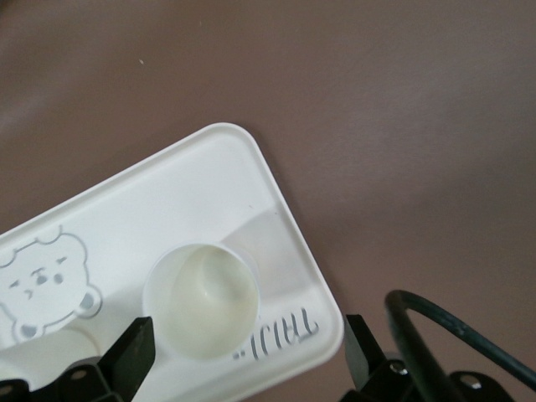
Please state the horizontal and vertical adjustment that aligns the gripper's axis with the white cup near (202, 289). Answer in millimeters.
48 to the left, 32 down

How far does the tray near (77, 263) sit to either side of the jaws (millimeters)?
166 to the left

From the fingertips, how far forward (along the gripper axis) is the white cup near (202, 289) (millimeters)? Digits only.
121

